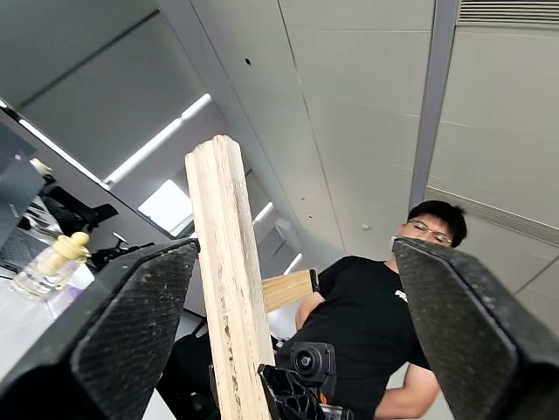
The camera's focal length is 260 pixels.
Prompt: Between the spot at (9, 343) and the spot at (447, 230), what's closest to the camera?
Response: It's the spot at (9, 343).

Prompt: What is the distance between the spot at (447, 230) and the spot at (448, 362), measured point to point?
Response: Best guess: 103.5 centimeters.

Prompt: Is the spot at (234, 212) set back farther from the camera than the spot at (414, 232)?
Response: No.

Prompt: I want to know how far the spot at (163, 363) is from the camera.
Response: The camera is 7.8 centimeters from the spot at (163, 363).

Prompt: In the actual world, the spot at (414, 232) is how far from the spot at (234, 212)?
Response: About 96.1 centimeters apart.

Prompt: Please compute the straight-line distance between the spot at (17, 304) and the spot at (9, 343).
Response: Estimated: 15.6 centimeters.

